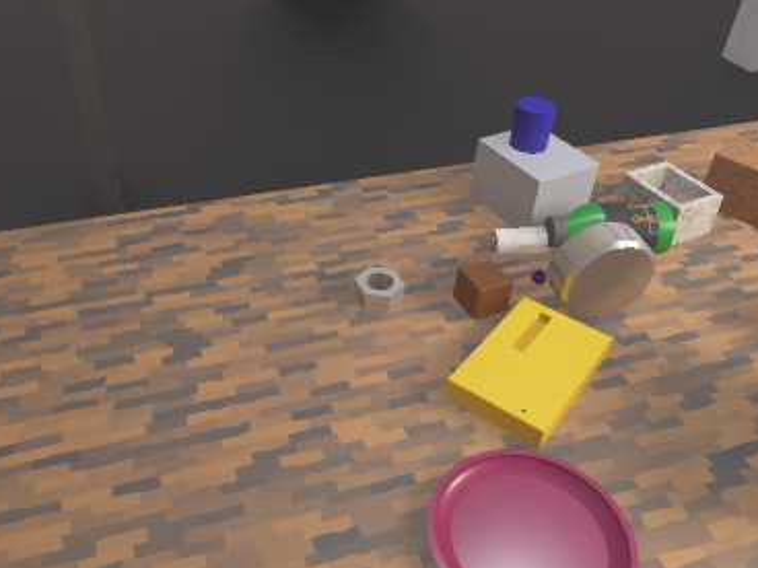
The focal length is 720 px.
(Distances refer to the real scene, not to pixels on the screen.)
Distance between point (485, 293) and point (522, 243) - 10.4cm
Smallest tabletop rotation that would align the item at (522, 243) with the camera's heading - 78 degrees
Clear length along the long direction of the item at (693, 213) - 6.1cm
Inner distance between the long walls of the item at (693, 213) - 4.5cm
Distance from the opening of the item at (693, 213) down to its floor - 3.8cm
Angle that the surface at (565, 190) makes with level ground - 90 degrees
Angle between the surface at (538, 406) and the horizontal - 0 degrees
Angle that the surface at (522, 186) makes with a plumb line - 1 degree
